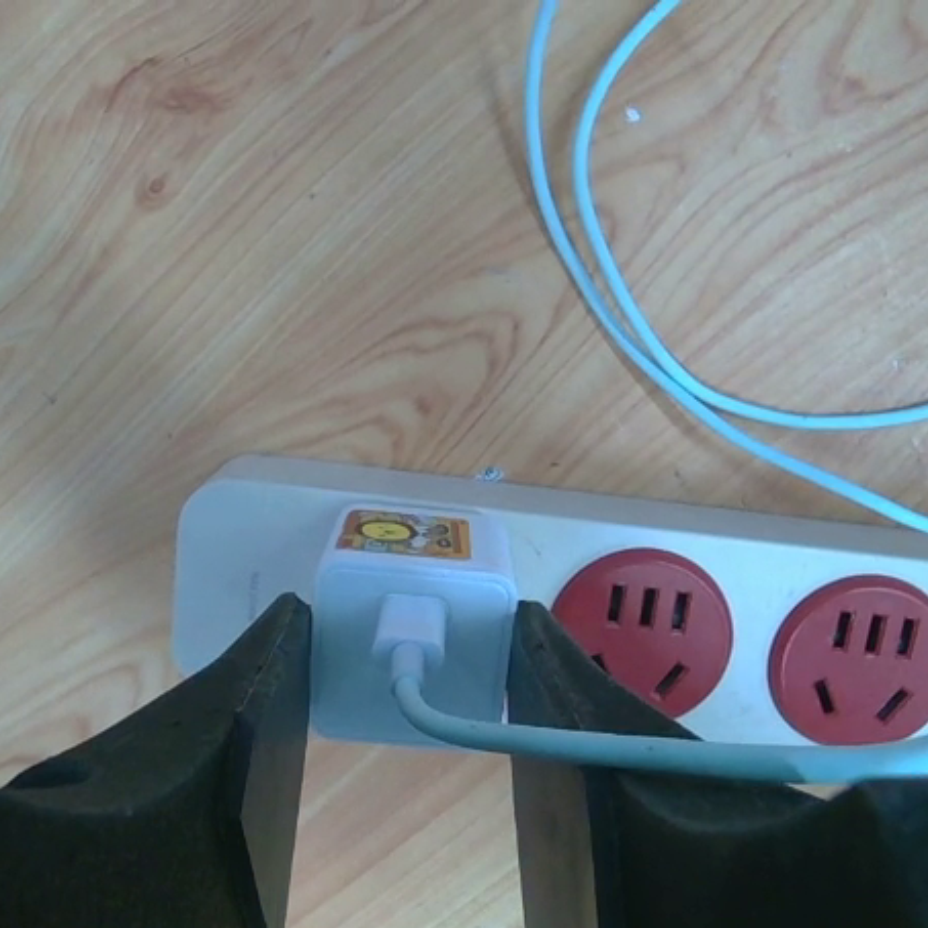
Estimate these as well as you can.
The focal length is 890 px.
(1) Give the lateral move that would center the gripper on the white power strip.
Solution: 3.0 cm left.
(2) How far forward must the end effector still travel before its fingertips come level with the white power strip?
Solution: Around 2.6 cm.
